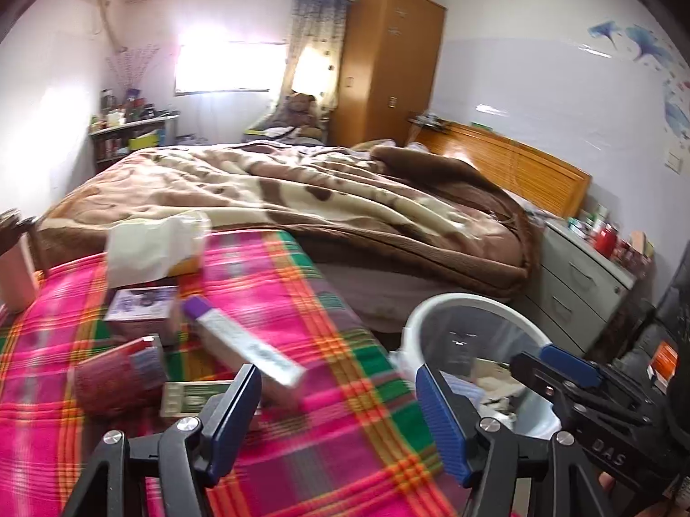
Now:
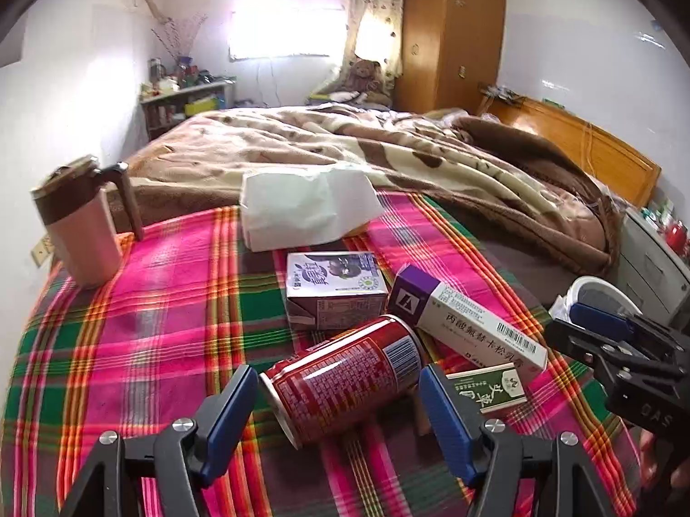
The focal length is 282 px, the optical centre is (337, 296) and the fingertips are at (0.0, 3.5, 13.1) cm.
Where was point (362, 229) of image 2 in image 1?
[195, 266]
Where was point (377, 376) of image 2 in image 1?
[125, 375]
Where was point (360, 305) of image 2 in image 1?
[150, 327]
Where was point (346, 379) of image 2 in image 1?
[106, 374]
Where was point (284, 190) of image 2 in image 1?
[132, 238]
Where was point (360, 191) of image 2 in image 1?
[179, 237]
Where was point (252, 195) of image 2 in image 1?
[111, 243]
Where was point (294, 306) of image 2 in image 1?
[112, 328]
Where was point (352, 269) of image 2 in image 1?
[152, 300]
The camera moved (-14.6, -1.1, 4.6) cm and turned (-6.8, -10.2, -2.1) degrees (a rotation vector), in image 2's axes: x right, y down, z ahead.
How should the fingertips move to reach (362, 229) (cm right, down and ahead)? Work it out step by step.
Same point in image 1: (195, 266)
Lens distortion: too large to triangulate
Estimated depth ≈ 30.0 cm
Right of the camera ≈ 2.7 cm
Down from the camera ≈ -7.4 cm
From the fingertips = (right, down, depth) - fingertips = (2.7, -7.4, 30.0) - (0.0, 3.5, 13.1) = (2.7, -10.9, 16.9) cm
Is that point where the fingertips would close? no
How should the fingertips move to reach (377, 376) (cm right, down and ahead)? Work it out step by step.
Same point in image 1: (125, 375)
Lens distortion: too large to triangulate
Estimated depth ≈ 14.0 cm
Right of the camera = (x - centre x) × depth / focal length = (377 - 337) × 14.0 / 282 = 2.0 cm
Down from the camera = (y - centre y) × depth / focal length = (376 - 296) × 14.0 / 282 = 4.0 cm
From the fingertips = (right, down, depth) - fingertips = (2.0, 4.0, 14.0) - (0.0, 3.5, 13.1) = (2.0, 0.5, 0.9) cm
Is that point where the fingertips would close? maybe
